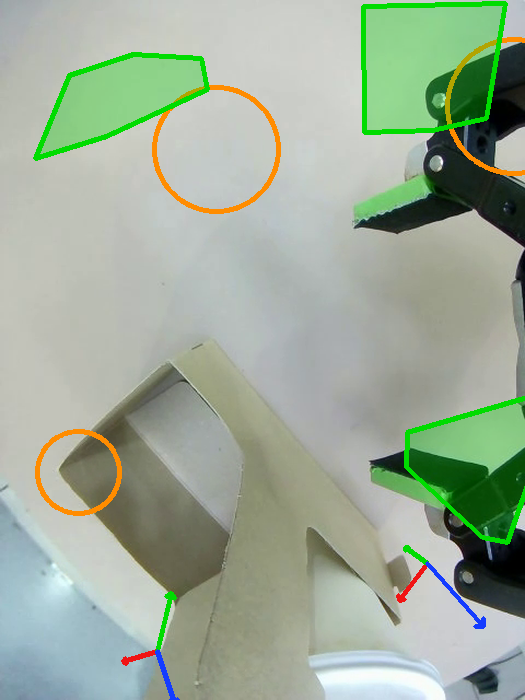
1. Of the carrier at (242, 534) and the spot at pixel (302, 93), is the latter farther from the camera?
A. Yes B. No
A
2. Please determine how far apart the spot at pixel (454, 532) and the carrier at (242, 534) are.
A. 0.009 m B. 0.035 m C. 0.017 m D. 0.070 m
D
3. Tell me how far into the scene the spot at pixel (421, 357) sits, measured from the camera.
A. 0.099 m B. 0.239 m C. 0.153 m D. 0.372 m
B
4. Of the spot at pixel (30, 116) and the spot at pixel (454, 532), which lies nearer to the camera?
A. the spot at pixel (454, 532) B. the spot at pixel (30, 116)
A
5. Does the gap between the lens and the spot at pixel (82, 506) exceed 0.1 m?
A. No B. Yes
B
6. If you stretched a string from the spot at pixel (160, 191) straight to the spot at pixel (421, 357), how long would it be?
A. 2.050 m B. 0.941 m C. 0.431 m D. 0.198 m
D
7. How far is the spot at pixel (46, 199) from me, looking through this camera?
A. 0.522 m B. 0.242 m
B
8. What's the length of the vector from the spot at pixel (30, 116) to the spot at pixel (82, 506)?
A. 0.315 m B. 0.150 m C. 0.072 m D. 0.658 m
A
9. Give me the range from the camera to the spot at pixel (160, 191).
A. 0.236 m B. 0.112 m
A
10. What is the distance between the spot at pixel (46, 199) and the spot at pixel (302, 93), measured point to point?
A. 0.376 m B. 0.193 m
B
